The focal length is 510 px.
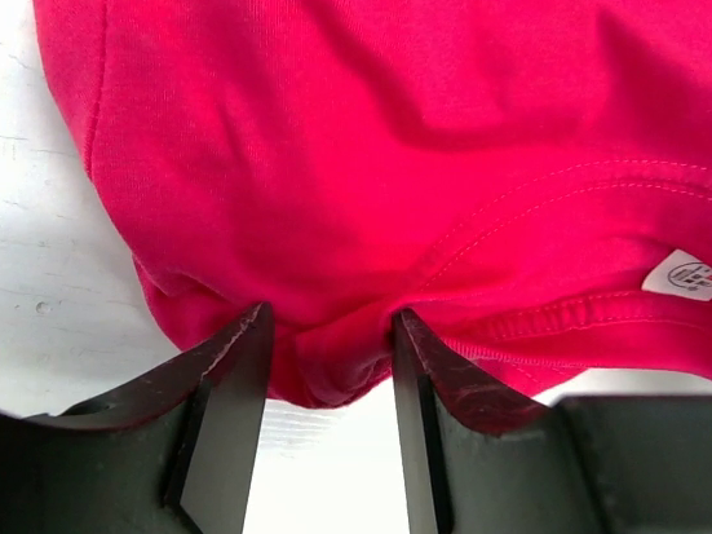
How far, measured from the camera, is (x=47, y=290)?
144 mm

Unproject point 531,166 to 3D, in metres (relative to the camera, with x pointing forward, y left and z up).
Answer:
(0.144, -0.050, 0.029)

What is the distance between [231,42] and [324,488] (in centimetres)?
15.4

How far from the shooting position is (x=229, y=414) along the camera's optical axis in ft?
0.321

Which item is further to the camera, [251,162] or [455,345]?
[455,345]

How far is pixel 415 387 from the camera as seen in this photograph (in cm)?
8.9

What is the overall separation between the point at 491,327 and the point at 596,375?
0.065 m

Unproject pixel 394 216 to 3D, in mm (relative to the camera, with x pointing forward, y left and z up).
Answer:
(143, -11, 14)

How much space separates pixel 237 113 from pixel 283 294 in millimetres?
53

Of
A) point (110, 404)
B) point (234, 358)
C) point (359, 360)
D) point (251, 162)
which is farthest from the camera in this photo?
point (359, 360)

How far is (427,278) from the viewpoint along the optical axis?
15.1 cm

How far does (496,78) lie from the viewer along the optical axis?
0.125 m

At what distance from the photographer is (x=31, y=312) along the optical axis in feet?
0.477

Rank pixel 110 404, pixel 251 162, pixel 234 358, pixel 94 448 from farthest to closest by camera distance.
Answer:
pixel 251 162, pixel 234 358, pixel 110 404, pixel 94 448

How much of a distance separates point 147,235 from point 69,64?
0.042m

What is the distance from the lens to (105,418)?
0.219 feet

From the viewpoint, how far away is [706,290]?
16.1cm

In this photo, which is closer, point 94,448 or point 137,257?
point 94,448

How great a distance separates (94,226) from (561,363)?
148mm

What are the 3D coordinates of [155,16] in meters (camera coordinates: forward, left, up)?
(0.109, 0.044, 0.055)

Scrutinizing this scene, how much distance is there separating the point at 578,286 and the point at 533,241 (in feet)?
0.085

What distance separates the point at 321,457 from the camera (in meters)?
0.183

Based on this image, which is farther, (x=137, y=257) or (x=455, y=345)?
(x=455, y=345)
